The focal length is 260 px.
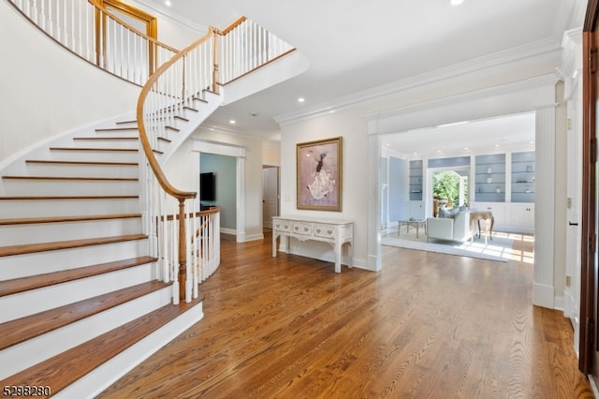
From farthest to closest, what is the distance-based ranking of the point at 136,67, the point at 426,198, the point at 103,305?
the point at 426,198 → the point at 136,67 → the point at 103,305

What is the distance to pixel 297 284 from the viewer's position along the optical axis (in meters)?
3.31

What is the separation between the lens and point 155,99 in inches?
138

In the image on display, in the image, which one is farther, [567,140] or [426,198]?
[426,198]

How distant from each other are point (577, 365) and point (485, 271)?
7.61ft

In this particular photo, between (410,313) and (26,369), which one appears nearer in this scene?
(26,369)

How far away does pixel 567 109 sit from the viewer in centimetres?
249

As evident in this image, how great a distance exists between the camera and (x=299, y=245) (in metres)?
4.88

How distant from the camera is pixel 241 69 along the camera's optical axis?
4.11 meters

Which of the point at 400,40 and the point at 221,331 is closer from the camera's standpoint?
the point at 221,331

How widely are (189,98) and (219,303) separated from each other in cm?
299

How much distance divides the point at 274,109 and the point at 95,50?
292 centimetres

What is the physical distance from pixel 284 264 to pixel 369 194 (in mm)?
1787

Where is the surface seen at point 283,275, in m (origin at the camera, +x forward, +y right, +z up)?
(3.64, -0.23, -1.09)

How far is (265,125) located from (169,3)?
2661 millimetres

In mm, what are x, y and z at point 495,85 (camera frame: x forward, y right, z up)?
(2885, 2217, 1286)

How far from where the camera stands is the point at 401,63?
3027 millimetres

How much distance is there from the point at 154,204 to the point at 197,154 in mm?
3323

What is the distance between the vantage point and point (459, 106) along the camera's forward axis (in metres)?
3.15

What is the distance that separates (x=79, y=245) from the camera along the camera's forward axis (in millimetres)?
1926

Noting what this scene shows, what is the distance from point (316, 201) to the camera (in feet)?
15.1

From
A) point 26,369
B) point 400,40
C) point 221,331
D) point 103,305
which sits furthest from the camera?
point 400,40

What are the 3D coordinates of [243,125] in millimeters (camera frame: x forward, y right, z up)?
(5773, -1260, 1663)
